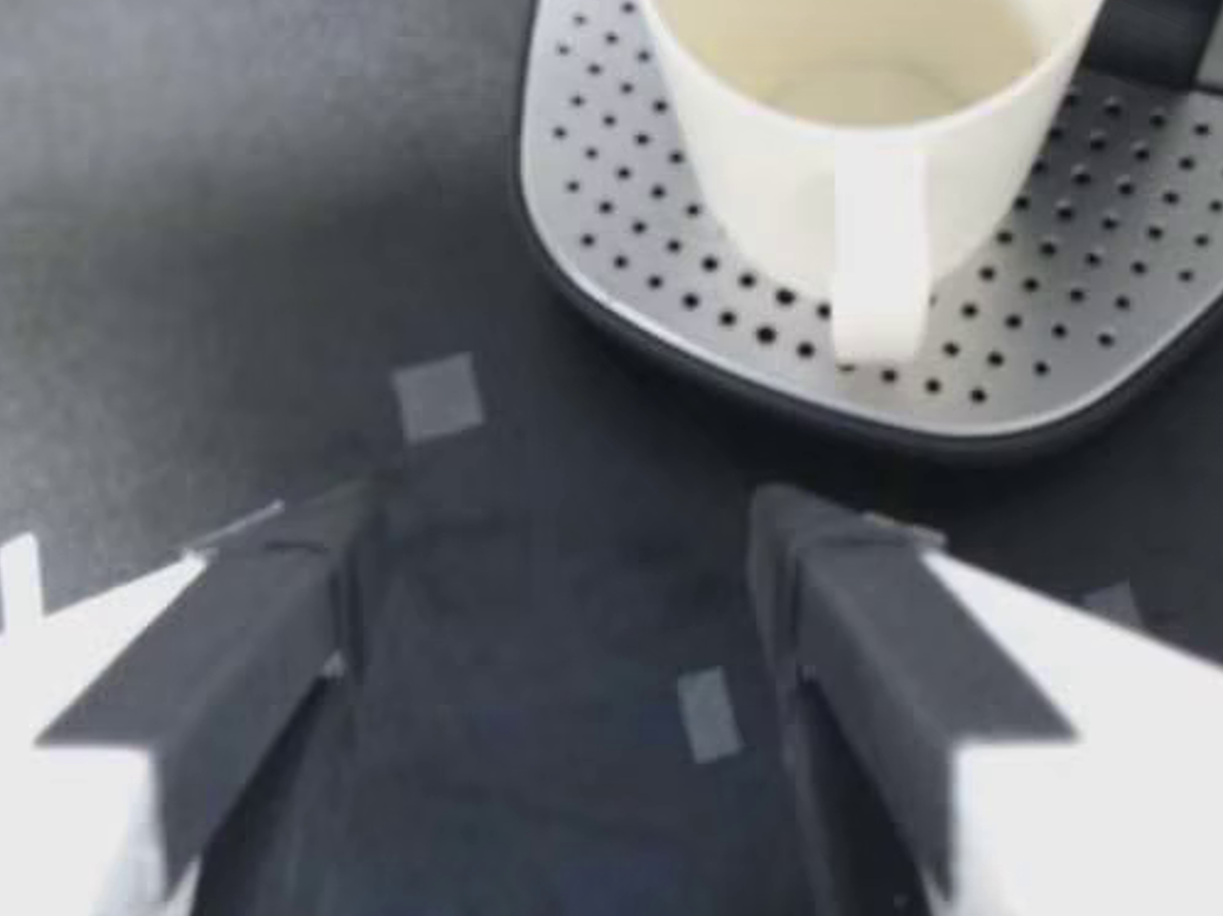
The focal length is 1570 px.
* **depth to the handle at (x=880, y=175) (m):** 0.26
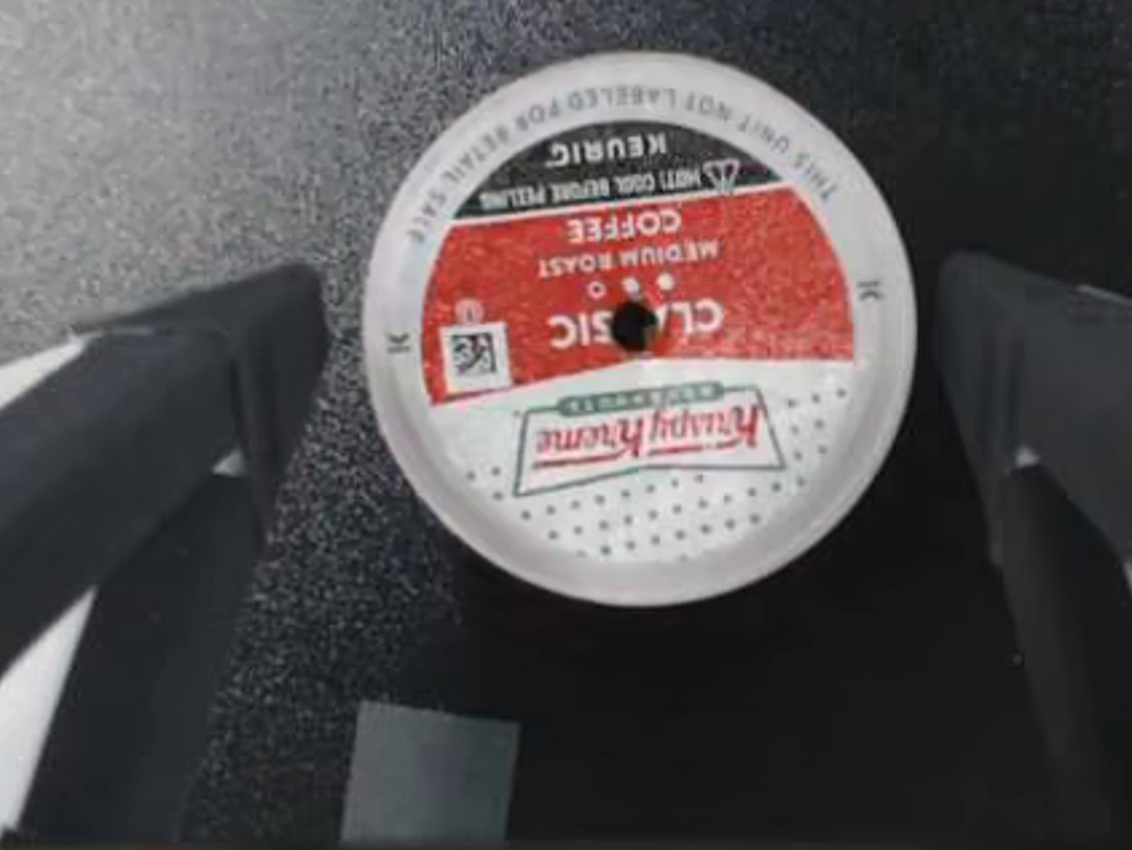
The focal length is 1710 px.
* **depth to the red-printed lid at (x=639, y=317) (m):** 0.16
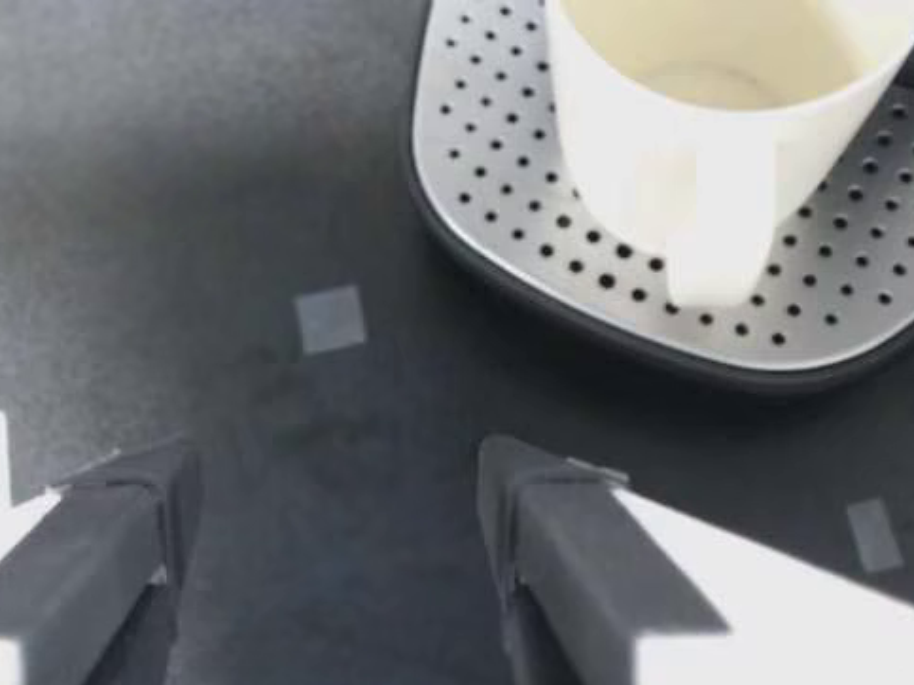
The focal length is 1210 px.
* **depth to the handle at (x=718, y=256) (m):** 0.25
